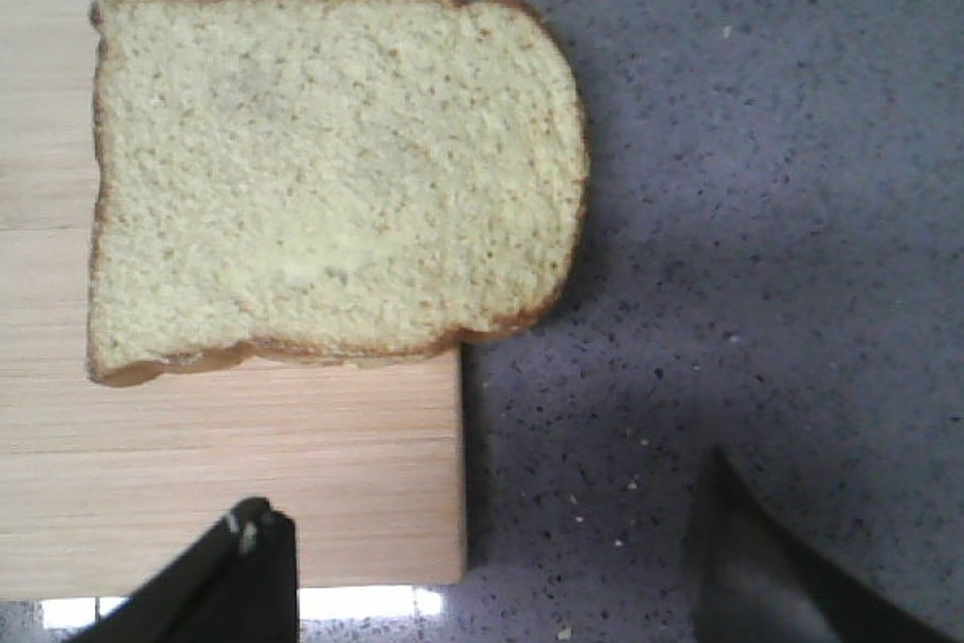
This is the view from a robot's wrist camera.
Question: Does the bread lie on the left-hand or right-hand side of the gripper?
A. right B. left
Answer: B

Question: Is the bread beyond where the jaws end up after a 0.2 m advance along their pointing direction?
A. Yes B. No
Answer: B

Question: vertical distance from gripper axis to the bread (end-effector frame)?
A. up: 0.03 m B. down: 0.03 m
Answer: A

